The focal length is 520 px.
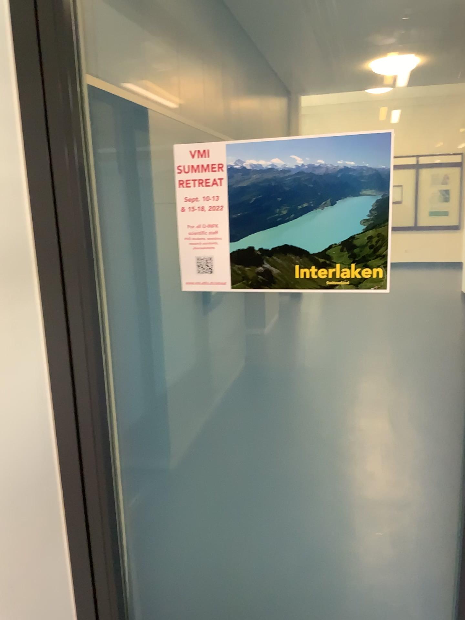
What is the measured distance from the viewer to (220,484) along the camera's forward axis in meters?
2.94

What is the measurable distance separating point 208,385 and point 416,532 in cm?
185

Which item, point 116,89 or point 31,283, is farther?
point 116,89

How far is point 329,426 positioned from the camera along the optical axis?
3.66 metres

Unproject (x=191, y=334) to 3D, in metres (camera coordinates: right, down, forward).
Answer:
(-0.27, 0.21, 3.52)

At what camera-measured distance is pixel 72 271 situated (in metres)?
1.10

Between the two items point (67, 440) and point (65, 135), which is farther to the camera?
point (67, 440)

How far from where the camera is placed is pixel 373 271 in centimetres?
99

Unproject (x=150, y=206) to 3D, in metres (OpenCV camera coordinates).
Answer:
(-0.45, -0.54, 2.87)

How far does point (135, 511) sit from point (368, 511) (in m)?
1.21

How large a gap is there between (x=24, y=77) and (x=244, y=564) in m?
2.09

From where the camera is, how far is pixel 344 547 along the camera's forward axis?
2381mm

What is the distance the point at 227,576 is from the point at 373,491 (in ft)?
3.30

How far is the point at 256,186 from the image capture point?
102cm

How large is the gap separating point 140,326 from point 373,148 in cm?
230

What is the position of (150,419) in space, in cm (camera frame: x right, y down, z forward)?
(-49, 70, 313)

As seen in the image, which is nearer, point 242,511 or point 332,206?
point 332,206

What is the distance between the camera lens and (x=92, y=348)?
3.84 feet

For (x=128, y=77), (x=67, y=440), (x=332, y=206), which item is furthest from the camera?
(x=128, y=77)

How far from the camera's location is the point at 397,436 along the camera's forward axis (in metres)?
3.48

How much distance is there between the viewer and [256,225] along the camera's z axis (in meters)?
1.03

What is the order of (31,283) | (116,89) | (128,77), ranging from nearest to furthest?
1. (31,283)
2. (116,89)
3. (128,77)

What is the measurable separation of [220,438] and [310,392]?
1066mm
